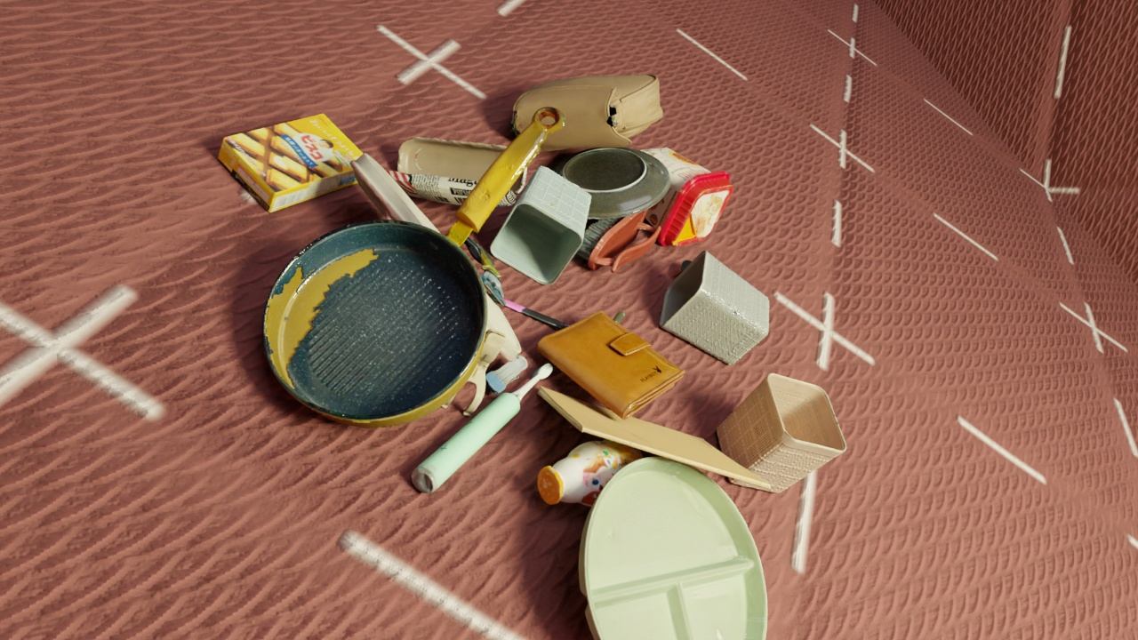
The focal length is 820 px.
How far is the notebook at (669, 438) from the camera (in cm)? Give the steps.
Edges: (551, 406), (760, 476)
True span across the view ≈ 22.6 cm
Span in the image = sqrt((760 - 551)^2 + (476 - 406)^2) = 220 px
Distance = focal length * true span / span in the image = 820 * 22.6 / 220 = 84.2 cm
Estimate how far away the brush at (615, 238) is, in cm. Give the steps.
Edges: (587, 267), (657, 225)
True span across the view ≈ 10.7 cm
Span in the image = sqrt((657 - 587)^2 + (267 - 225)^2) = 82 px
Distance = focal length * true span / span in the image = 820 * 10.7 / 82 = 107.0 cm
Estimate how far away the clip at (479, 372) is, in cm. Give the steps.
Edges: (496, 331), (464, 414)
True span across the view ≈ 8.7 cm
Span in the image = sqrt((496 - 464)^2 + (414 - 331)^2) = 89 px
Distance = focal length * true span / span in the image = 820 * 8.7 / 89 = 80.2 cm
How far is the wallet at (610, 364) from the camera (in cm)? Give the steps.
Edges: (565, 327), (656, 398)
True span across the view ≈ 12.7 cm
Span in the image = sqrt((656 - 565)^2 + (398 - 327)^2) = 115 px
Distance = focal length * true span / span in the image = 820 * 12.7 / 115 = 90.6 cm
